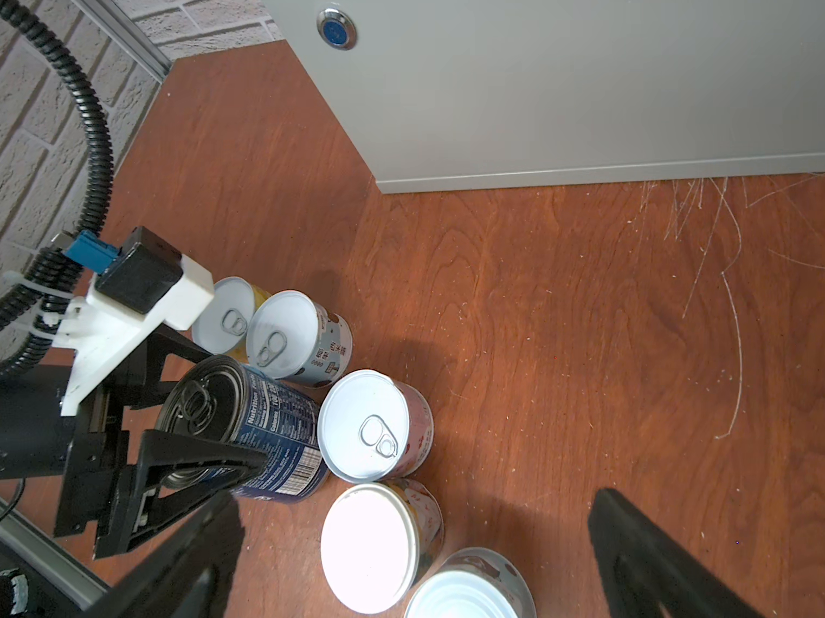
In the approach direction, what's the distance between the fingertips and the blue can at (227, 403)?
13.3 centimeters from the fingertips.
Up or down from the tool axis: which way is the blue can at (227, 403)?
The gripper should go down.
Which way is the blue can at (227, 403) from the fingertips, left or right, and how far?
12.5 centimeters to the left or so.
